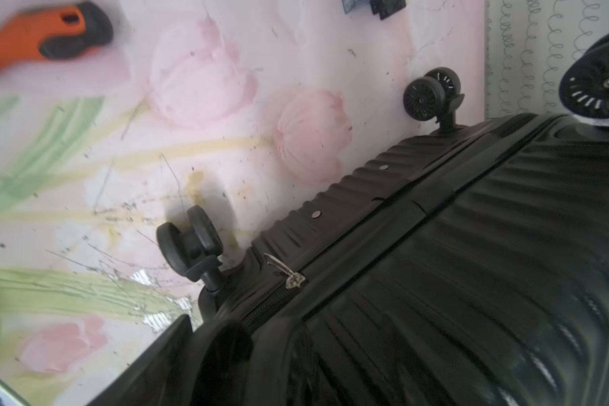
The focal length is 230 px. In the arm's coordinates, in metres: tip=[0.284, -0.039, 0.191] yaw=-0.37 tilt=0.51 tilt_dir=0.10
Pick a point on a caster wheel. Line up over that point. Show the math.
Caster wheel: at (424, 99)
Where the gripper would land: (215, 209)
Gap right in the image ≈ 0.270 m
Gap up in the image ≈ 0.117 m
Image right, in the arm's axes = (cos(yaw), sin(yaw)) = (cos(-0.37), sin(-0.37)) = (0.932, -0.362)
Image up, in the arm's axes = (-sin(yaw), cos(yaw)) = (0.362, 0.932)
Move = gap right * image right + gap up * image up = 0.270 * (0.932, -0.362) + 0.117 * (0.362, 0.932) = (0.294, 0.011) m
New position = tip + move = (0.284, -0.039) + (0.294, 0.011) = (0.578, -0.028) m
Distance to move = sqrt(0.294^2 + 0.011^2) = 0.294 m
Lined up already (within 0.02 m)? 0.294 >= 0.02, so no
